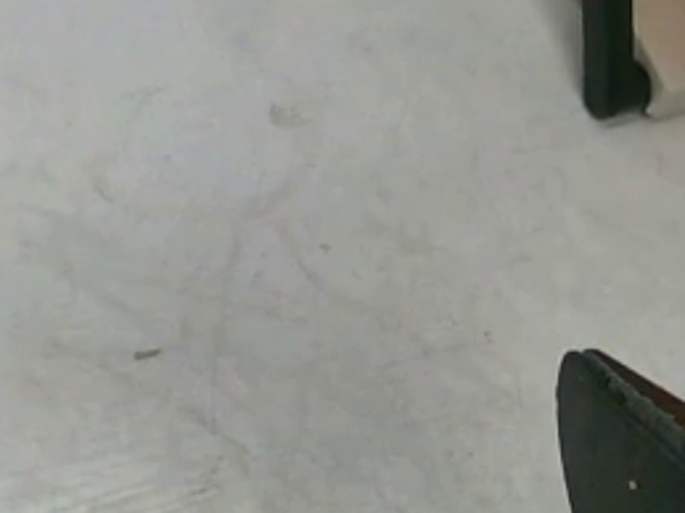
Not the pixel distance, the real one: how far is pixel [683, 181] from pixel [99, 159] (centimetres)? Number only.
27.8
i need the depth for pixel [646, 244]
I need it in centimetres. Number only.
49.2
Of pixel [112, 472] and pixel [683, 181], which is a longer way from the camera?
pixel [683, 181]
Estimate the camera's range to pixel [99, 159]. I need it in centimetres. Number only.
45.0
